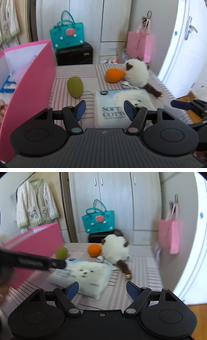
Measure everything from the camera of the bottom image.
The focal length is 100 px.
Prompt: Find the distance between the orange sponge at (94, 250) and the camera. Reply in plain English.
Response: 27.2 cm or so.

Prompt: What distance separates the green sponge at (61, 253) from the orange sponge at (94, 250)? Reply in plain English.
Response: ~10.3 cm

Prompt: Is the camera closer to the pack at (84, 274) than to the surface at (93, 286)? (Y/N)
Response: N.

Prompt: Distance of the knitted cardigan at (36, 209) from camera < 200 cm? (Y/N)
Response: Y.

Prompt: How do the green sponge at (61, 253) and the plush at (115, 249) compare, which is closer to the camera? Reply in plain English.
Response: The plush is closest.

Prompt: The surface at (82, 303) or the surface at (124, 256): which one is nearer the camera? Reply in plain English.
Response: That would be the surface at (82, 303).

